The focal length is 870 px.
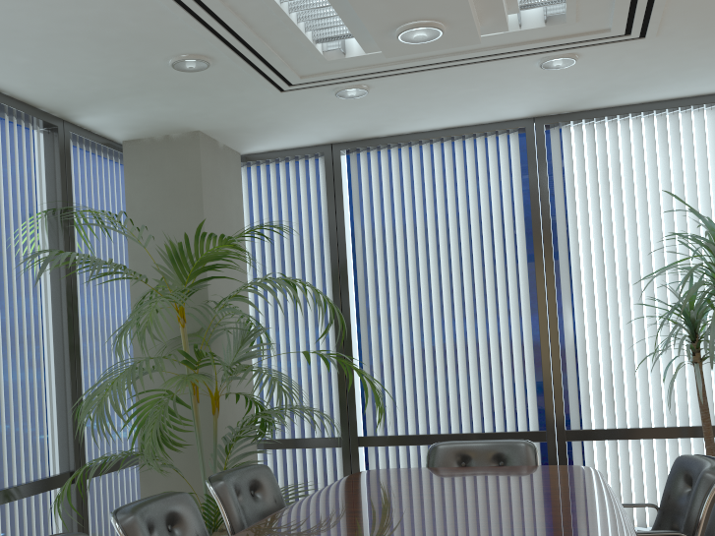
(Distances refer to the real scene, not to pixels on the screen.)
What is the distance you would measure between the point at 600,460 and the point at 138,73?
408 centimetres

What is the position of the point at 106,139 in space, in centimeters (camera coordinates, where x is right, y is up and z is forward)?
(-178, 91, 612)

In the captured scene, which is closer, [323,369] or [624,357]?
[624,357]

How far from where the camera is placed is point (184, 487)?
19.4 ft

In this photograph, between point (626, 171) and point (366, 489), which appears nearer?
point (366, 489)

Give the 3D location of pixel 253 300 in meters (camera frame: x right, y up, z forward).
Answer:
(-0.83, -0.26, 6.91)

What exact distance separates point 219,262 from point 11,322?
1625 mm

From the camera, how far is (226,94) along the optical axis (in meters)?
5.34

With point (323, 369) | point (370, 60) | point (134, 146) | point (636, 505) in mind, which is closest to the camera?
point (636, 505)

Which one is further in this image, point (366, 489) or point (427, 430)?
point (427, 430)

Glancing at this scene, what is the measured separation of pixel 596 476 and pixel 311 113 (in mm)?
3014

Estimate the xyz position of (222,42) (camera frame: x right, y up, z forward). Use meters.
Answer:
(-0.68, 1.14, 4.44)

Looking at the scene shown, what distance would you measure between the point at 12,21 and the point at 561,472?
3446mm

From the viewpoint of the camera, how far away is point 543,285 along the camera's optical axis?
20.6 ft

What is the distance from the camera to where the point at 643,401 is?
618 cm

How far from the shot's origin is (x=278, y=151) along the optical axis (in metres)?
6.85

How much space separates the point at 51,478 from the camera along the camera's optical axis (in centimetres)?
510

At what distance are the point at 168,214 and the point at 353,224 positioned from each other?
4.88ft

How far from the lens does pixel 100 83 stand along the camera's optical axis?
4944mm

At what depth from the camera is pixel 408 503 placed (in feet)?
12.4

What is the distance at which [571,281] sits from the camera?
6.40 meters

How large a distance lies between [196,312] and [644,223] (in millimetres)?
3224

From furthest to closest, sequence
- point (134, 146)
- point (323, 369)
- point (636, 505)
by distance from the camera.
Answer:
1. point (323, 369)
2. point (134, 146)
3. point (636, 505)
